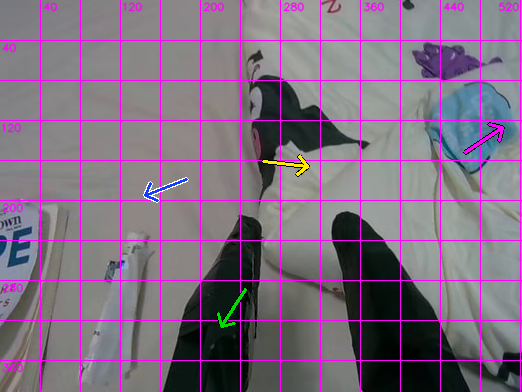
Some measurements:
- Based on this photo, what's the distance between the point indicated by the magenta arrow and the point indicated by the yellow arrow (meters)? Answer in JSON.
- {"result_m": 0.115}
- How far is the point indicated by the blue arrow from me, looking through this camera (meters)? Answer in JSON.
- {"result_m": 0.259}
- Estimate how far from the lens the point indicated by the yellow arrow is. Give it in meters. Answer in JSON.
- {"result_m": 0.228}
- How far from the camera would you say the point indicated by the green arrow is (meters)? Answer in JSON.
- {"result_m": 0.062}
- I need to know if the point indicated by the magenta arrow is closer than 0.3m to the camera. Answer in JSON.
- {"result": true}
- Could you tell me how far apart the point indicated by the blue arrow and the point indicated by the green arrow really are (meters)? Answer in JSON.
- {"result_m": 0.218}
